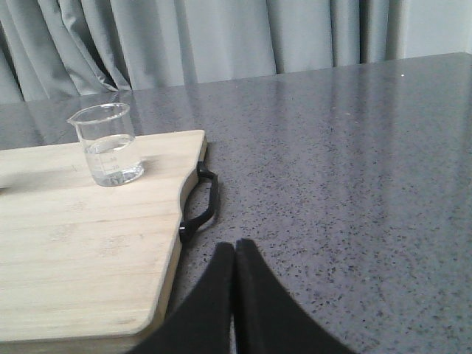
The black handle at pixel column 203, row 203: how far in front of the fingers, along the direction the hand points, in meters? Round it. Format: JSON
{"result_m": 0.18}

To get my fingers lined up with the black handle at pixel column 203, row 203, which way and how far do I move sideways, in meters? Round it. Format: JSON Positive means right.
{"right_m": -0.03}

